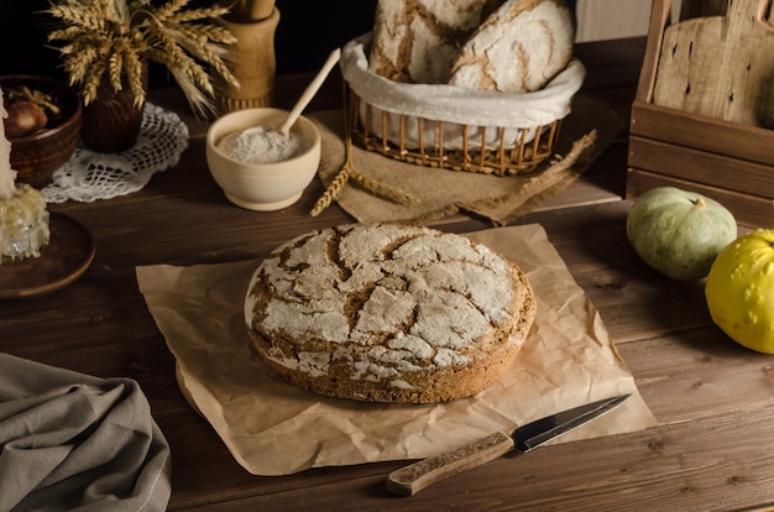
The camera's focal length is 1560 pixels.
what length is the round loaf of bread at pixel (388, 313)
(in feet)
0.8 feet
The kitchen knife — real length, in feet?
0.7 feet
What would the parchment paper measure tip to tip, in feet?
1.3 feet
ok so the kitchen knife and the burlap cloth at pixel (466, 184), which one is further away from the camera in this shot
The burlap cloth
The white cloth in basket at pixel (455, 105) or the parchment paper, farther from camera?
The white cloth in basket
